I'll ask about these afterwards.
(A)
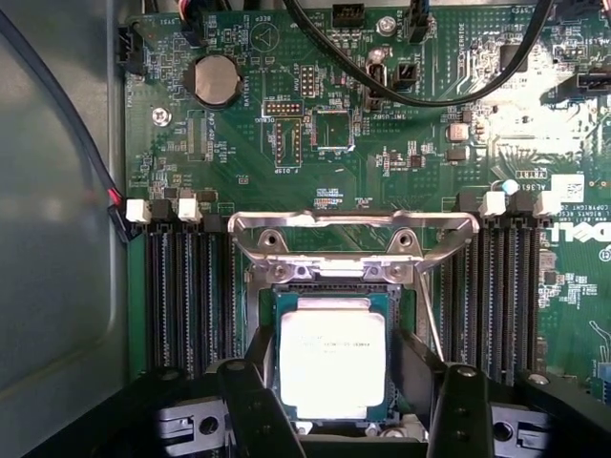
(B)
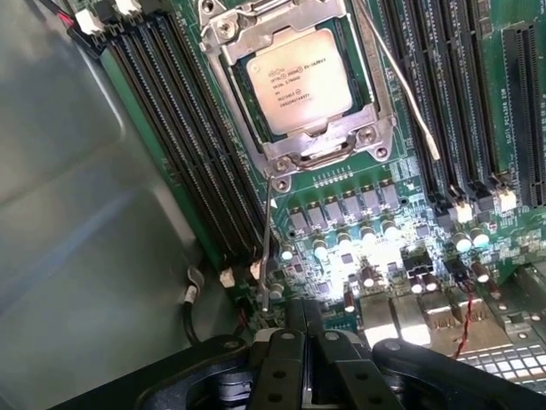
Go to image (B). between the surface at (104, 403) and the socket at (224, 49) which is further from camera I'd go with the socket at (224, 49).
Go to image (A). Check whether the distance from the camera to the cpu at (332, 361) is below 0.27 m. yes
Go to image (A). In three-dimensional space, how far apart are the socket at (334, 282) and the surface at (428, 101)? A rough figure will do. Approximately 0.08 m.
